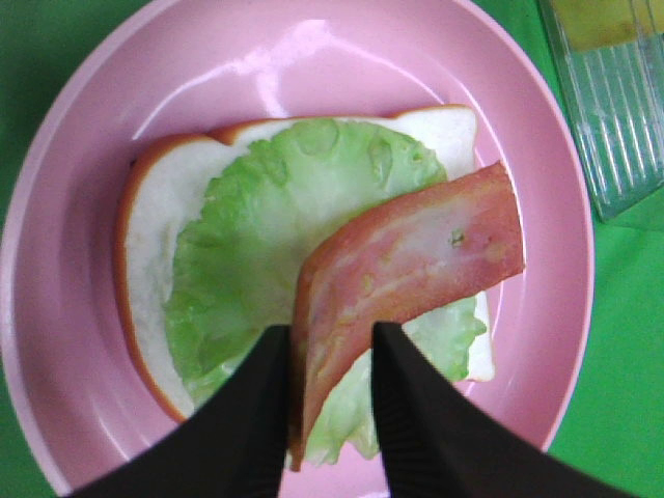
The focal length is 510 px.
How far is the plate near (203, 64) from the fingertips, broken down into sideways, up-down and forward-back (cm)? Reply in plain English.
Answer:
3.8 centimetres left, 6.3 centimetres up and 6.5 centimetres forward, gripper frame.
